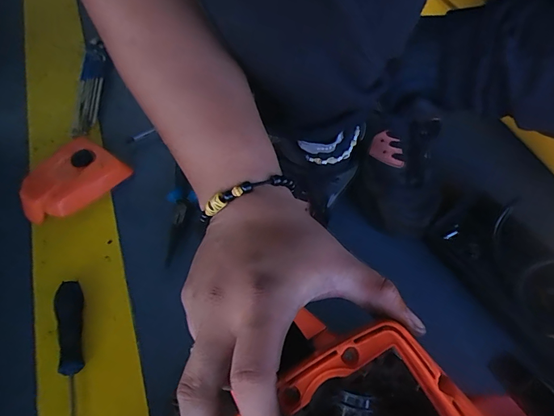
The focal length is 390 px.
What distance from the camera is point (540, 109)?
1.013 ft

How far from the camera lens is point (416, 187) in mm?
446

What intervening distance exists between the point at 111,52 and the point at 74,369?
1.035 ft

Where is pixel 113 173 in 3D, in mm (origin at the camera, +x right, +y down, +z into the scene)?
(-216, -46, 521)

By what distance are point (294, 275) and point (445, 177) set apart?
0.324m

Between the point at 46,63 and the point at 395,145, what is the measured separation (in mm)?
618

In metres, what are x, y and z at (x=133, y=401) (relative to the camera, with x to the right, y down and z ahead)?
(-0.144, 0.194, 0.393)

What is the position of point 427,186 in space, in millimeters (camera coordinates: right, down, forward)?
(178, -26, 450)

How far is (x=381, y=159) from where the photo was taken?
0.442 m

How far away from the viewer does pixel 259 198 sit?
0.245 metres

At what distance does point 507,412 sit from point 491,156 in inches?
13.02

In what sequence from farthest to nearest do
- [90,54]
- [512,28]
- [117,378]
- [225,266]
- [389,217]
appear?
1. [90,54]
2. [389,217]
3. [117,378]
4. [512,28]
5. [225,266]

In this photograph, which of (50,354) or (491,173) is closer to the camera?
(50,354)

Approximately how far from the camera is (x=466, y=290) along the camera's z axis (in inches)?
17.02

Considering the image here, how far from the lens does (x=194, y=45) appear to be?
0.254 meters

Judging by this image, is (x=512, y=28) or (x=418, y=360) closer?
(x=418, y=360)

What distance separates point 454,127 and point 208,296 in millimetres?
389

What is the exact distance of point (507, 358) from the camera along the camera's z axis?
0.392 m

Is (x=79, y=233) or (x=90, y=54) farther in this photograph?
(x=90, y=54)

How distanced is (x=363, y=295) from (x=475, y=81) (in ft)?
0.800

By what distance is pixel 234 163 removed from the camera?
0.250m

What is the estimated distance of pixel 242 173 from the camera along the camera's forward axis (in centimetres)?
25.0

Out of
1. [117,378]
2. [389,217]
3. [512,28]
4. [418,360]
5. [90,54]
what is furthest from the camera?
[90,54]
